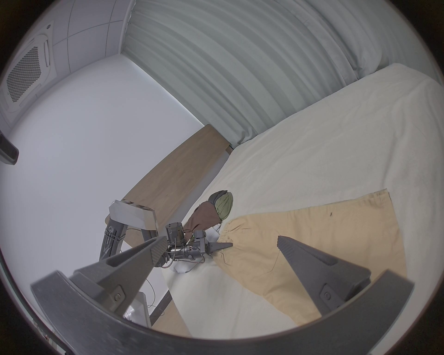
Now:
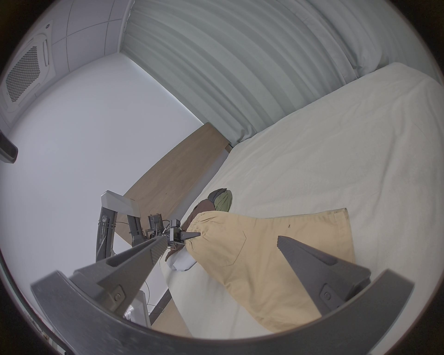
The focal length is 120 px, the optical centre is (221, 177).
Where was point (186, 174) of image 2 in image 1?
[186, 175]
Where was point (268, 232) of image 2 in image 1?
[269, 232]
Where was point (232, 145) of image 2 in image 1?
[232, 147]
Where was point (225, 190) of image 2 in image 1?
[225, 192]
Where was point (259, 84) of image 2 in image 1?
[260, 86]
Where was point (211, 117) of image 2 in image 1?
[211, 119]
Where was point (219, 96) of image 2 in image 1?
[219, 98]
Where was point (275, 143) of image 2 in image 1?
[275, 145]
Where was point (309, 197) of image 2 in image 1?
[310, 200]
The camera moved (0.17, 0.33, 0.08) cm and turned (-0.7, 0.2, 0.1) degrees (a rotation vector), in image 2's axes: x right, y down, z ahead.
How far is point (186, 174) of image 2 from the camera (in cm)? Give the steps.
Match in image 1: (186, 175)
Lens distortion: small
Without the rotation = (186, 175) rotated by (0.7, -0.2, -0.1) degrees = (186, 174)
Shift in x = 186 - 186 = 0 px, too small to triangulate
Depth by eye ≈ 112.5 cm
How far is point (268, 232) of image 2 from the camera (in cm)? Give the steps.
Match in image 1: (269, 232)
Lens distortion: too large to triangulate
Depth by eye ≈ 28.3 cm
